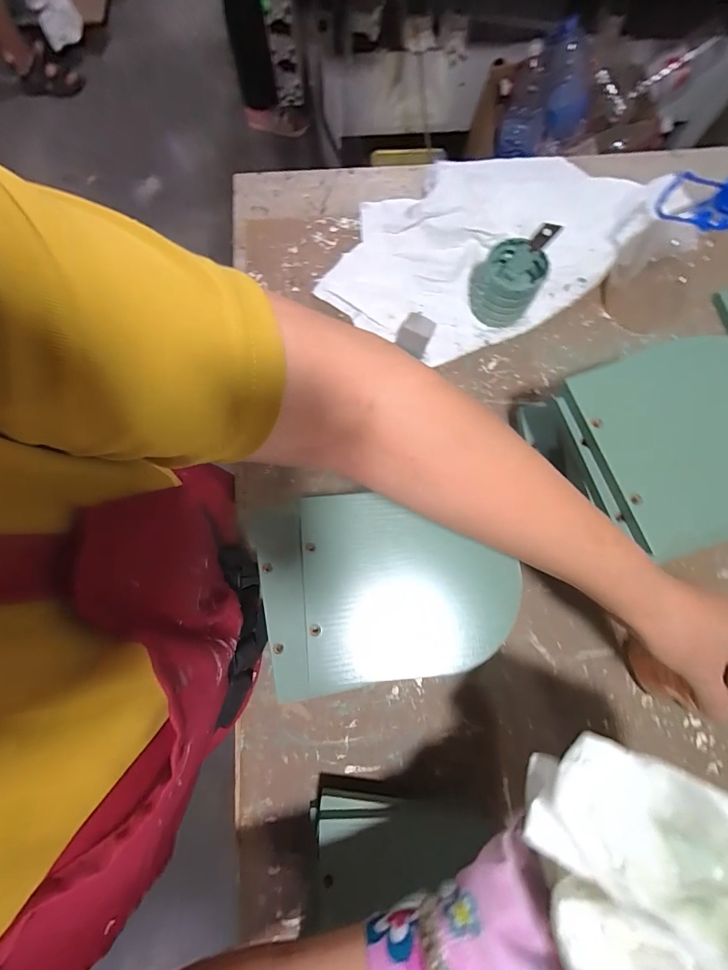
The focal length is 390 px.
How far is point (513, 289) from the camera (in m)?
0.399
